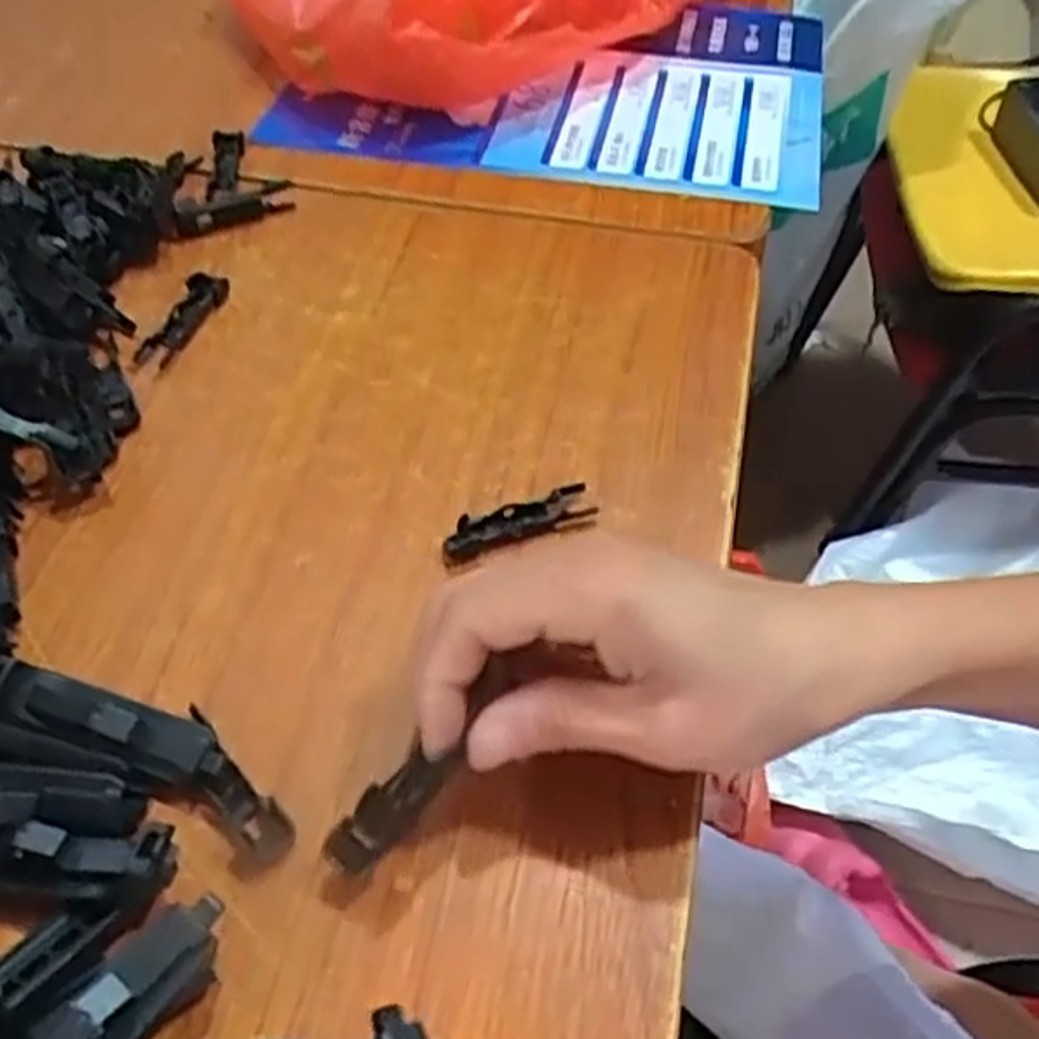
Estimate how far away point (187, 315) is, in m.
0.42
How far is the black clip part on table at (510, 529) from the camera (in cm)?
35.4
